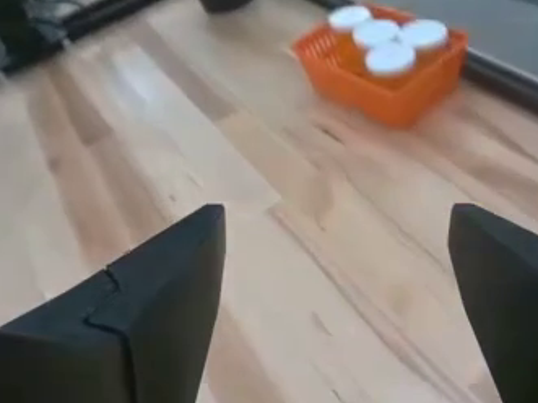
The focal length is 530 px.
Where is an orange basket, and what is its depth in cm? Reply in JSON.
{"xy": [395, 99], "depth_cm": 46.7}
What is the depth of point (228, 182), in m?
0.50
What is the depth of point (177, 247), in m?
0.08
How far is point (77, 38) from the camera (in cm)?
82.6
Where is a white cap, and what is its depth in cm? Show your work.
Pixel: (392, 57)
Edge pixels: (366, 58), (415, 58)
Span in the image = 415 - 366 = 49 px
True span ≈ 4.4 cm
Depth = focal length × true span / span in the image = 530 × 4.4 / 49 = 47.6 cm
